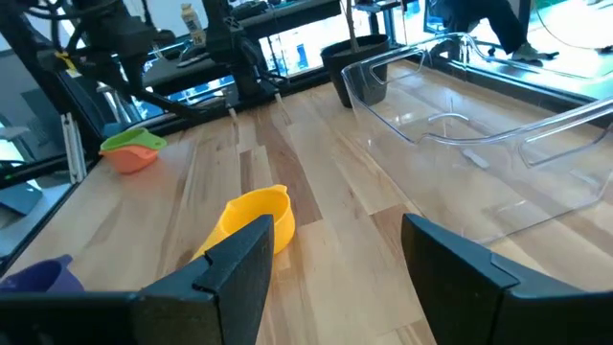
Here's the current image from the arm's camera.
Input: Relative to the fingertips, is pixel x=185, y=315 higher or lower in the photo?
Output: lower
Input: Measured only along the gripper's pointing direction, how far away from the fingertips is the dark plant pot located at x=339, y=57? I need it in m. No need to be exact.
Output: ~0.44 metres
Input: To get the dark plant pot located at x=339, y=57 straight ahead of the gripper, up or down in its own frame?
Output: up
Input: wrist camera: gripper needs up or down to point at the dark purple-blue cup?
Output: down
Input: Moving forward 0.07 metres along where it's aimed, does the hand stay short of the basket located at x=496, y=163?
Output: yep
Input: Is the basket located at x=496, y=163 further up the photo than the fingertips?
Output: yep
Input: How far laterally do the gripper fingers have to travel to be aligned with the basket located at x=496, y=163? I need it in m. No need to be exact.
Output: 0.12 metres right
